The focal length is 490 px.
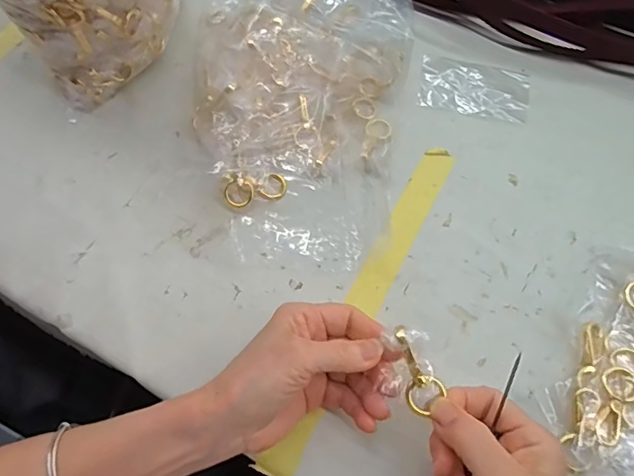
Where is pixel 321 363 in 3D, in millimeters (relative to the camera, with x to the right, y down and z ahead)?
(2, 70, 277)

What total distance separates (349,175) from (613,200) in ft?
0.670

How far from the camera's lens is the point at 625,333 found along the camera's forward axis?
34.7cm

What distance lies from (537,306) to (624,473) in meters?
0.108

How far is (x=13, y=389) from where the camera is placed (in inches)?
25.25

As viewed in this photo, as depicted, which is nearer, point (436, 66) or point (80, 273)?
point (80, 273)

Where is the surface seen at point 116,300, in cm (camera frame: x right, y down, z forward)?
(-14.6, 4.5, 35.1)

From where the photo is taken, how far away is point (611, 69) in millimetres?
438

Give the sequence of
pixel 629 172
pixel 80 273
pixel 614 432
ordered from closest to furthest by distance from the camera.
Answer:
pixel 614 432 → pixel 80 273 → pixel 629 172

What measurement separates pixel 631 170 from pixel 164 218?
0.368 meters

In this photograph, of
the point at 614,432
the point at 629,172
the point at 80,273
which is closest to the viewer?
the point at 614,432

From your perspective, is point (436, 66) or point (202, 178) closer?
point (202, 178)

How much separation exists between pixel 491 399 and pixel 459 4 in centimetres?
34.7

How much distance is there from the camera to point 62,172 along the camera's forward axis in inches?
15.12

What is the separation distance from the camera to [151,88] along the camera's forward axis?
0.413 m

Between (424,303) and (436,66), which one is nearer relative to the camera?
(424,303)

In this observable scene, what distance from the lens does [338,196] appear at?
1.254 feet

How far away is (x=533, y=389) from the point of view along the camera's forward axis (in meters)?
0.338

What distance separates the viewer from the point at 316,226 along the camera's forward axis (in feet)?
1.228

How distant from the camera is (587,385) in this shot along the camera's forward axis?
0.329 meters

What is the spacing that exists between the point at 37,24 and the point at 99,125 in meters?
0.088

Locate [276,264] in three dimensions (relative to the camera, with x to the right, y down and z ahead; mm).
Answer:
(-31, 19, 364)

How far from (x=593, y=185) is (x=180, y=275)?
32.5 centimetres
